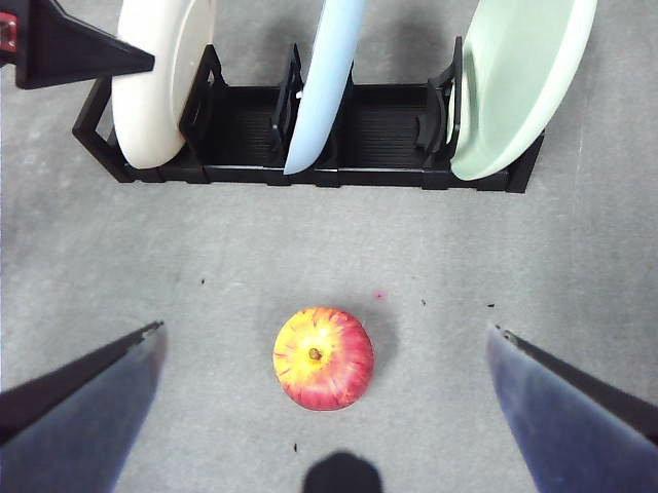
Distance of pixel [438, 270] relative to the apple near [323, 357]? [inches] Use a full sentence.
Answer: The actual distance between the apple near [323, 357] and pixel [438, 270] is close to 5.3 in.
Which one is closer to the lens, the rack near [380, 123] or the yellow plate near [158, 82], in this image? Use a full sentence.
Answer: Out of the rack near [380, 123] and the yellow plate near [158, 82], closest to the camera is the yellow plate.
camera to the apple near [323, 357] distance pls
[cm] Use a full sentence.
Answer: Relative to the camera, the apple near [323, 357] sits at a depth of 31.3 cm.
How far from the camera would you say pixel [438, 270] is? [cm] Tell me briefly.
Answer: Measured from the camera, pixel [438, 270] is 39.2 cm away.
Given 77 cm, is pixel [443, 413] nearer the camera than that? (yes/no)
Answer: Yes
